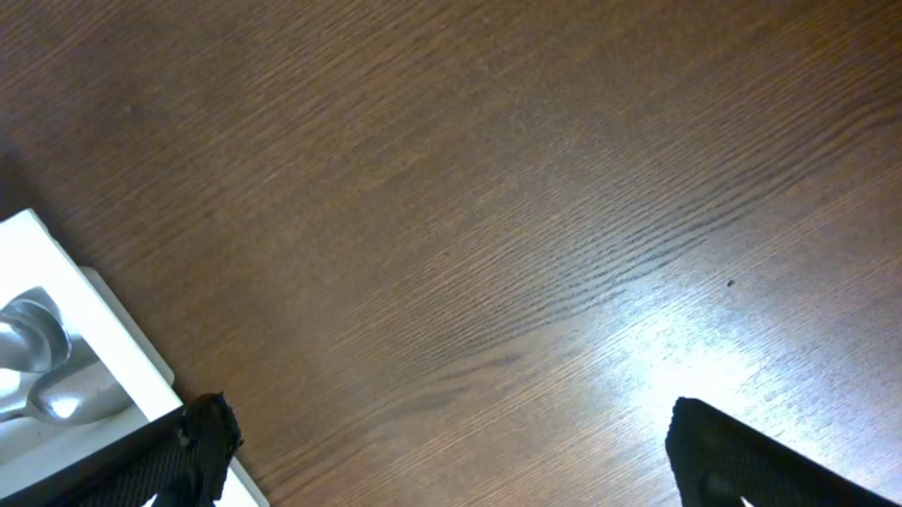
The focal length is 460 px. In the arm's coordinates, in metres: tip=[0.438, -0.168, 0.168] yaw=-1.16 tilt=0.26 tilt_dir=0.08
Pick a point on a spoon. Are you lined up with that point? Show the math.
Spoon: at (35, 347)
Going straight down, the gripper lands at: (422, 258)
Offset right in the picture ≈ -0.206 m
Offset up in the picture ≈ -0.043 m
Picture right, in the arm's axes = (cos(yaw), sin(yaw)) = (cos(-1.16), sin(-1.16)) = (0.399, -0.917)
Picture up, in the arm's axes = (-sin(yaw), cos(yaw)) = (0.917, 0.399)
Move = offset right × picture right + offset up × picture up = -0.206 × (0.399, -0.917) + (-0.043) × (0.917, 0.399) = (-0.122, 0.172) m
New position = tip + move = (0.438, -0.168) + (-0.122, 0.172) = (0.316, 0.004) m
Length of the move = √((-0.122)² + 0.172²) = 0.211 m
Lined up (within 0.02 m)? 0.211 ≥ 0.02, so no
